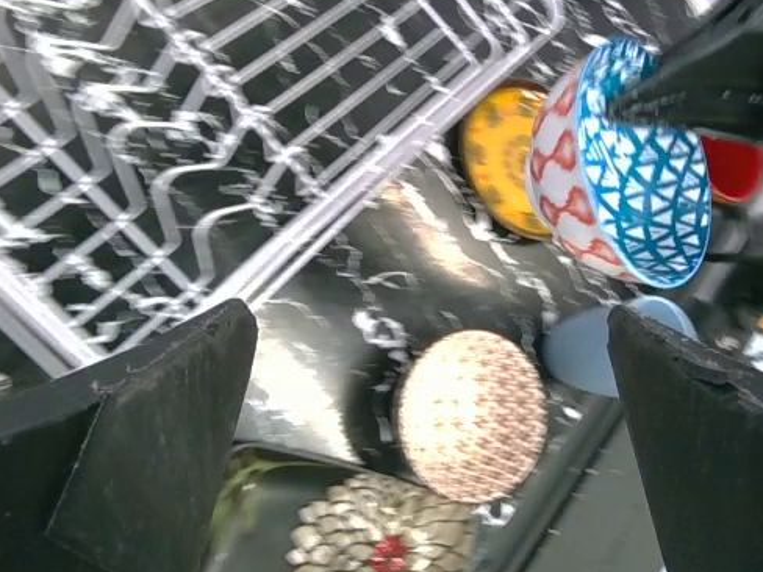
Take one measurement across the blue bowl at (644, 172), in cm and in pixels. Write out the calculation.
True size ≈ 11.7 cm
Opposite edges: (611, 38), (673, 286)
Size in pixels = √((673 - 611)² + (286 - 38)²) = 256 px
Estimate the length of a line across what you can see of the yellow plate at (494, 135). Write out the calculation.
True size ≈ 13.0 cm
Opposite edges: (501, 88), (506, 227)
Size in pixels = √((506 - 501)² + (227 - 88)²) = 139 px
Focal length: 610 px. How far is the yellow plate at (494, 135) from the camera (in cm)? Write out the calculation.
Depth = focal length · true size / size in pixels = 610 · 13.0 / 139 = 57.1 cm
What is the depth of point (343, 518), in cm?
41.4
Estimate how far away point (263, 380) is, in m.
0.417
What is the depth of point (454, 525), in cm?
43.7
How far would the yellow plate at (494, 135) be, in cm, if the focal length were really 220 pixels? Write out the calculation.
Depth = focal length · true size / size in pixels = 220 · 13.0 / 139 = 20.6 cm
